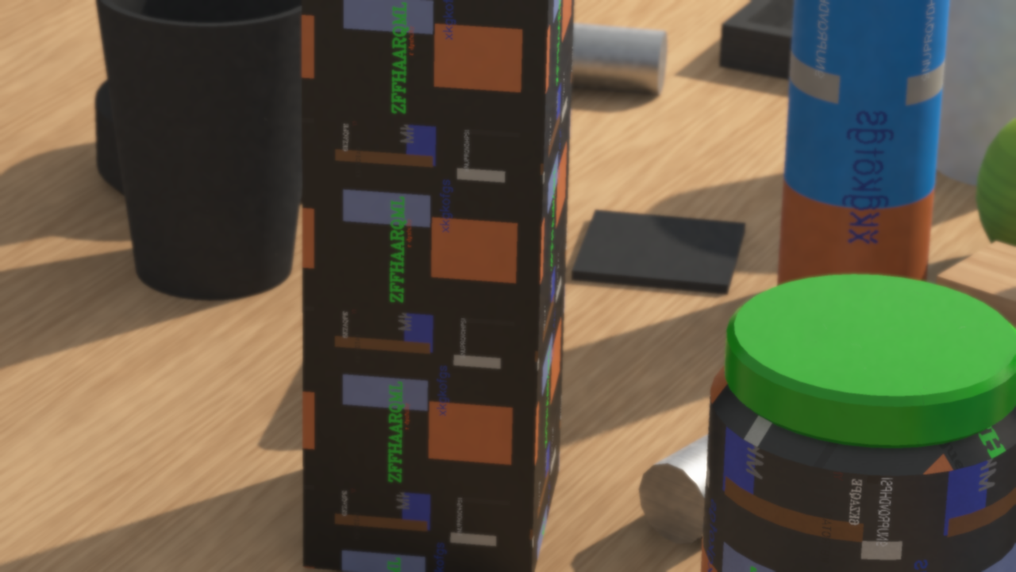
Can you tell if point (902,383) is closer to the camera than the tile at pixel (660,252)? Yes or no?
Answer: yes
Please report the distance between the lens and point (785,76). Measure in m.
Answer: 1.43
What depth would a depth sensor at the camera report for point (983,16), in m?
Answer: 1.30
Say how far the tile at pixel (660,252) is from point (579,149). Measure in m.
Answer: 0.11
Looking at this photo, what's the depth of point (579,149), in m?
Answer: 1.36
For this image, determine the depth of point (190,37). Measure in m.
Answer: 1.17
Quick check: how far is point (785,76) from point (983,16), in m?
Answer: 0.15
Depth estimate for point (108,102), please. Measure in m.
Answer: 1.30
